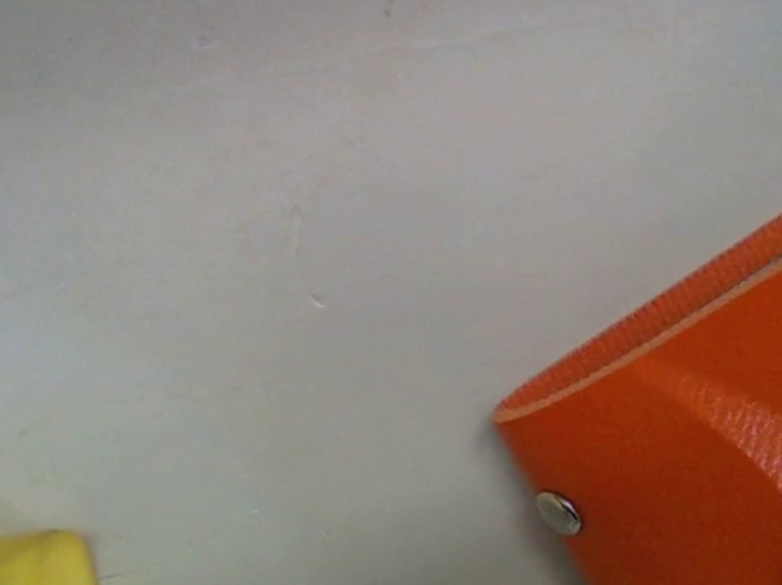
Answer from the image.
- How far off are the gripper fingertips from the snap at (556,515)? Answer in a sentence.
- The gap is 1.6 cm.
